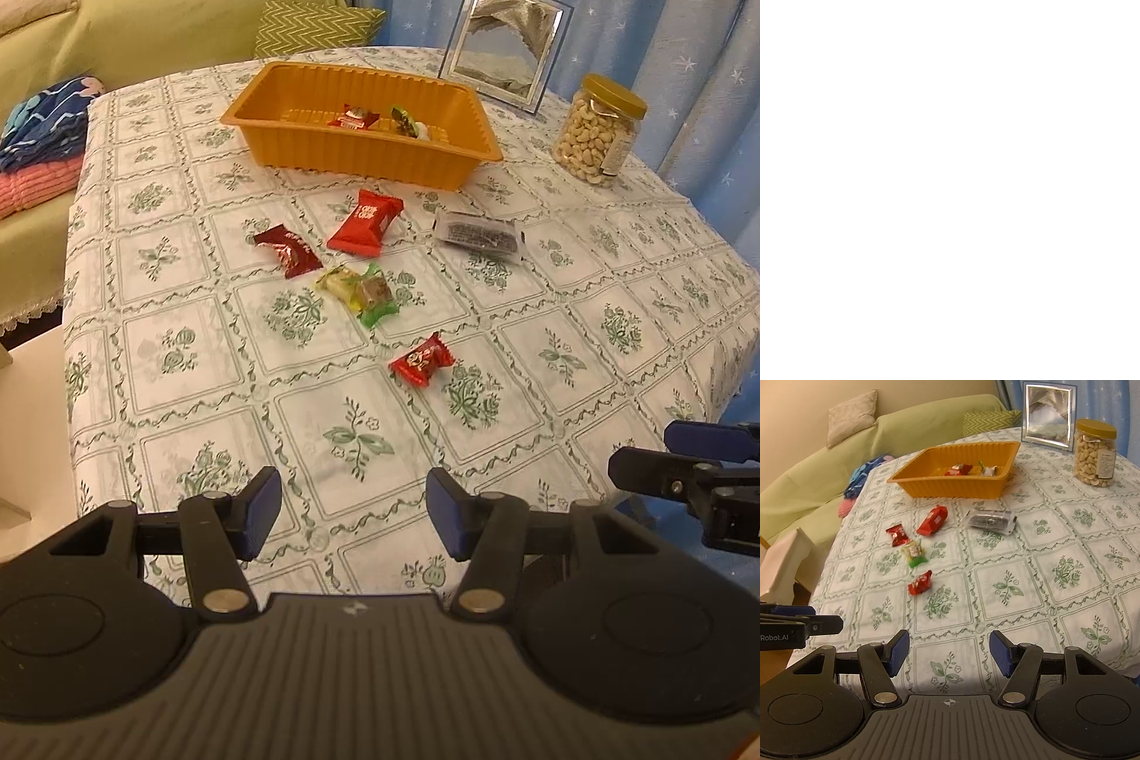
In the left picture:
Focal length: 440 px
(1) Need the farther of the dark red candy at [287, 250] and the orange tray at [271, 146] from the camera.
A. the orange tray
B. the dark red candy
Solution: A. the orange tray
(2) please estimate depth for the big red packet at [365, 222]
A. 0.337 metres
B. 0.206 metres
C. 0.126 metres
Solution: A. 0.337 metres
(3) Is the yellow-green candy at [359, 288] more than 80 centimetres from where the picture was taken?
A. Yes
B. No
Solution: B. No
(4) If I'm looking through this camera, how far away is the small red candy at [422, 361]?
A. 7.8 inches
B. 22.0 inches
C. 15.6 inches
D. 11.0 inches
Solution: D. 11.0 inches
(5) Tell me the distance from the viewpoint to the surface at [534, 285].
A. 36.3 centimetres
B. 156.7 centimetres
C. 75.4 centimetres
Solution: A. 36.3 centimetres
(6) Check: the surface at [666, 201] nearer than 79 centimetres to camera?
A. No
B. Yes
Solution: B. Yes
